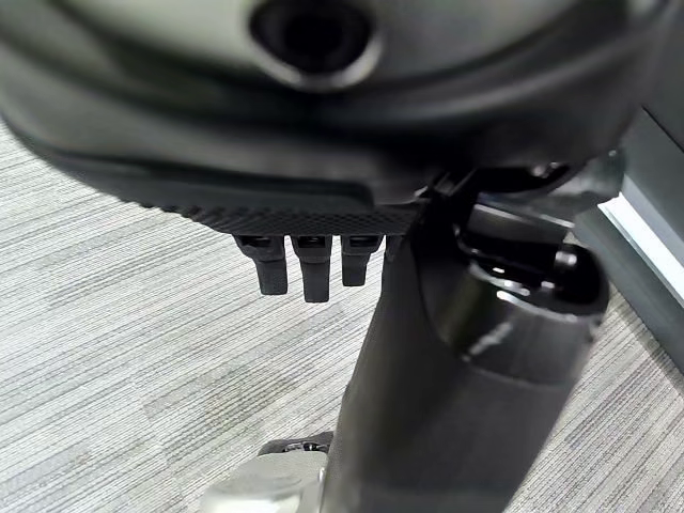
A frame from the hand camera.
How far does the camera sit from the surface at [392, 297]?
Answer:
About 7.3 centimetres
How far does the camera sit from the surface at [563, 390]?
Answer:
About 6.1 centimetres
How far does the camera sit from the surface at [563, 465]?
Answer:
About 66.0 centimetres
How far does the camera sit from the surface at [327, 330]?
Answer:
About 62.0 centimetres
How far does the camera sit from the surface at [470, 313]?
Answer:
About 5.8 centimetres
